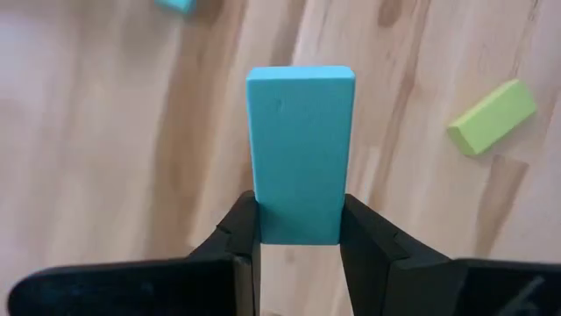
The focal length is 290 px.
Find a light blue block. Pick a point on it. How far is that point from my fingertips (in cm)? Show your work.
Where the fingertips would meet: at (308, 210), depth ≈ 11.0 cm
Light blue block: at (301, 96), depth ≈ 7.9 cm
Forward = object depth - fingertip depth = 7.9 - 11.0 = -3.1 cm
Right of the fingertips ≈ -0.5 cm
Down from the fingertips ≈ -3.7 cm
Total distance = sqrt(forward^2 + right^2 + down^2) = sqrt((-3.1)^2 + (-0.5)^2 + (-3.7)^2) = 4.9 cm
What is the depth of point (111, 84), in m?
0.216
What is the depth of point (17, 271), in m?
0.221
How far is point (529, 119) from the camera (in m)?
0.234
